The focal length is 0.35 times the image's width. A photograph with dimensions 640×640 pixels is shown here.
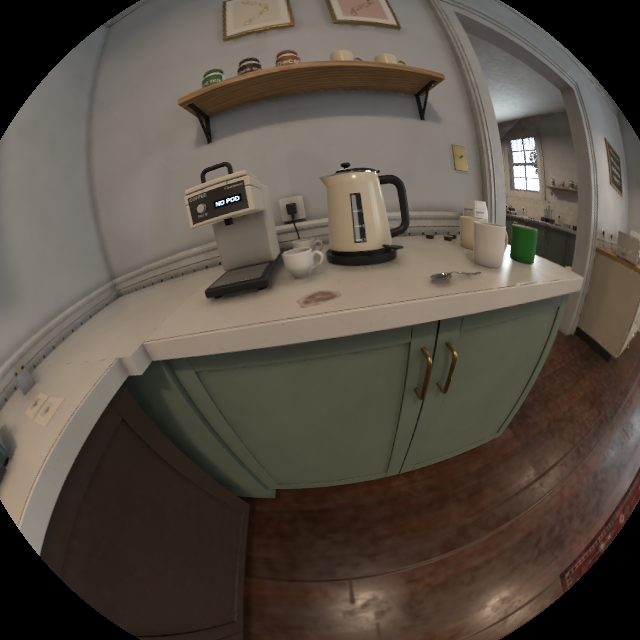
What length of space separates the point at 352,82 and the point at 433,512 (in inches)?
63.70

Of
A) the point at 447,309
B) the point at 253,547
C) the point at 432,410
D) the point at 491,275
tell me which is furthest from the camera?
the point at 253,547

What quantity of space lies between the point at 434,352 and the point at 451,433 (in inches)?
16.68

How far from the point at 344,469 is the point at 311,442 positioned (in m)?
0.23

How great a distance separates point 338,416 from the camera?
46.9 centimetres

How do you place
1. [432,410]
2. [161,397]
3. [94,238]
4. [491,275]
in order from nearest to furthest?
[491,275] → [161,397] → [432,410] → [94,238]

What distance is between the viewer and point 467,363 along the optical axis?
42.1cm

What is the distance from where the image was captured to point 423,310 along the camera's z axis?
0.30 metres

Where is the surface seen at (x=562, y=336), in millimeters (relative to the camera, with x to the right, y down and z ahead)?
(2227, 152, 1139)

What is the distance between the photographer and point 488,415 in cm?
56.2

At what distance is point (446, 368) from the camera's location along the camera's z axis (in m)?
0.41

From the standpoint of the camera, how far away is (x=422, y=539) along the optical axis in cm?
46.9

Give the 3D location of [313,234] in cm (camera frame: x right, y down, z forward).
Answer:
(-2.3, -30.3, 74.3)

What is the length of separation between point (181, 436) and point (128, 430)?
0.23 metres

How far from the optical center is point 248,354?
1.195 feet

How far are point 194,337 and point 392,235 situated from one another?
489 mm

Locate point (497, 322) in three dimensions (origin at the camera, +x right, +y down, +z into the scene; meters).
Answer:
(0.377, 0.005, 0.364)

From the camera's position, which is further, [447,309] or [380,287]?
[380,287]

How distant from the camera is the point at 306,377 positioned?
1.326ft

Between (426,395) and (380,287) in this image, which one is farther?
(426,395)

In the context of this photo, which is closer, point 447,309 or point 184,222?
point 447,309

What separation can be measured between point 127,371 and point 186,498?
0.36 m

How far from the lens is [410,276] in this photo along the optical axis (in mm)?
379
